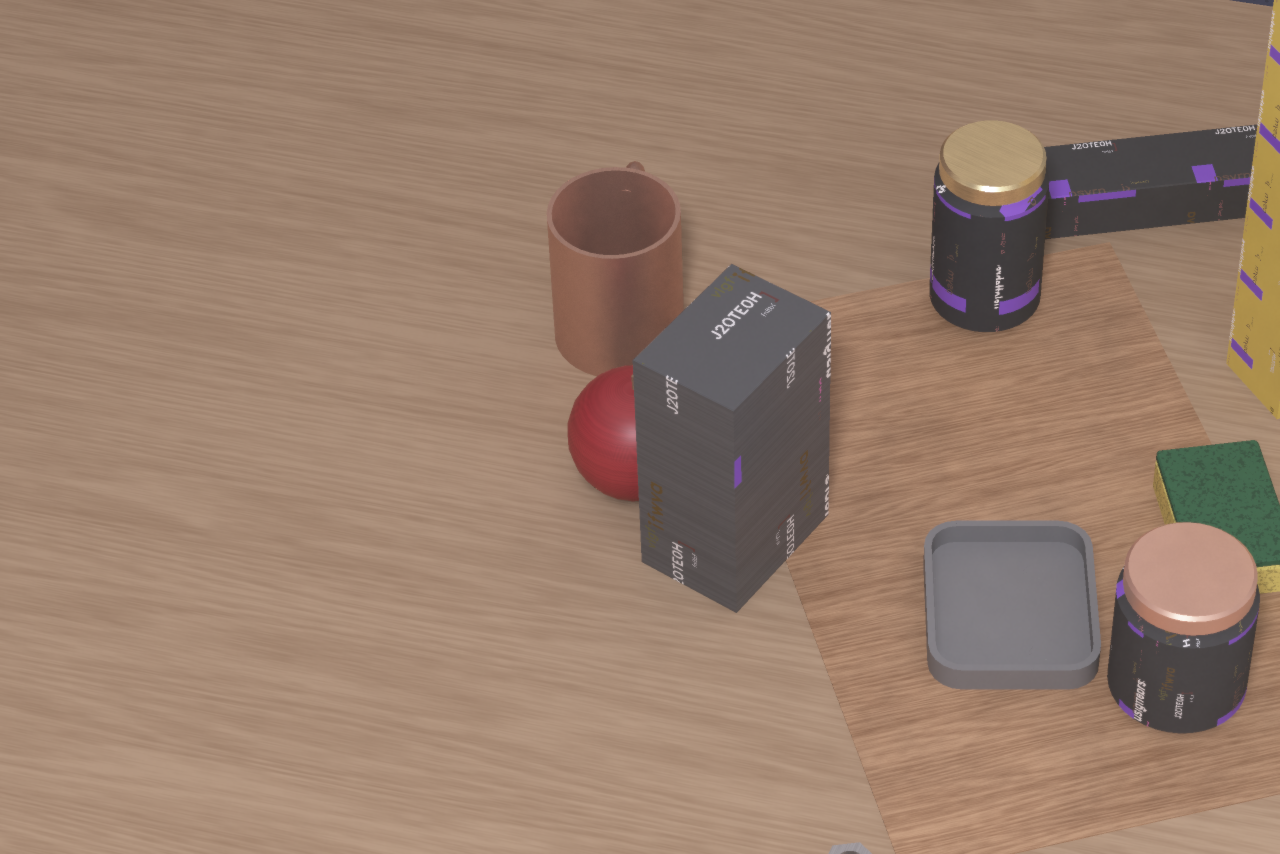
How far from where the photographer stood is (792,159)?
2216 millimetres

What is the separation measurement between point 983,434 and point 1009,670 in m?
0.194

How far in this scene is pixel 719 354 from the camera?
186.3 cm

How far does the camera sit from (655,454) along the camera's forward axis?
1.905 meters

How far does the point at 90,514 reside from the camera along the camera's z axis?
202.2 cm

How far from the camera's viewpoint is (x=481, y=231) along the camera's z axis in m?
2.179

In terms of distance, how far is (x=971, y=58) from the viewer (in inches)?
89.73

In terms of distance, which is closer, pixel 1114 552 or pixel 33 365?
pixel 1114 552

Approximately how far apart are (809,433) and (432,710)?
0.259 metres

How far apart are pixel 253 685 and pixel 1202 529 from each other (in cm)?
52.9

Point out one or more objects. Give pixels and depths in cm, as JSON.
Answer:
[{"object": "mug", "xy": [607, 286], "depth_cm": 203.0}]

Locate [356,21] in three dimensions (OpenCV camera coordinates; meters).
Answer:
(-0.190, -0.272, 2.324)

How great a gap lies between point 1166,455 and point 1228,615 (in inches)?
7.42

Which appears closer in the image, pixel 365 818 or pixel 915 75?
pixel 365 818

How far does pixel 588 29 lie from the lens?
2311mm

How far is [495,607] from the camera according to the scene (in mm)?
1964

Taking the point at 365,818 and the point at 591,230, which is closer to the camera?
the point at 365,818

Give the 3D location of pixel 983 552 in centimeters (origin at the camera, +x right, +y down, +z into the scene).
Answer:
(19.6, 7.2, 197.6)
